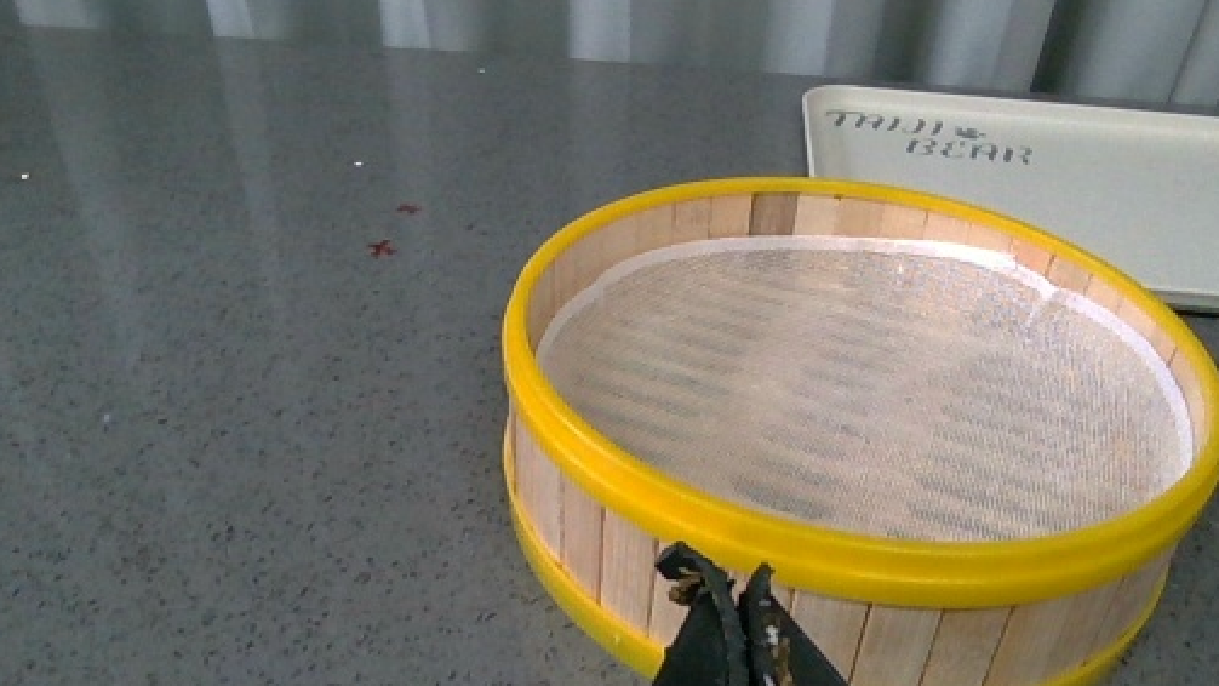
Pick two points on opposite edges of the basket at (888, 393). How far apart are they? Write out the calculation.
Physical size ≈ 18.2 cm
Edges: (506, 361), (1181, 536)
Apparent size = sqrt((1181 - 506)^2 + (536 - 361)^2) = 697 px
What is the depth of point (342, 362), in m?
0.386
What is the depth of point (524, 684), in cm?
26.1
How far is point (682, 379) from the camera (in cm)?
33.4
